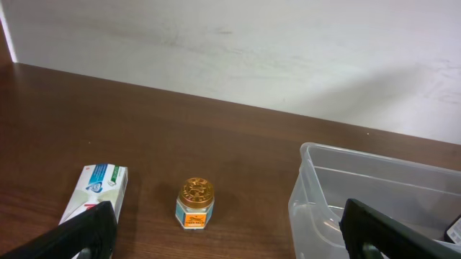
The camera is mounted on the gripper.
### Will a move to the left bring the gripper farther from the small gold-lidded jar at column 196, row 197?
A) Yes
B) No
B

### Horizontally in the image, which side of the box at column 410, row 190 is the gripper on?
A) left
B) right
A

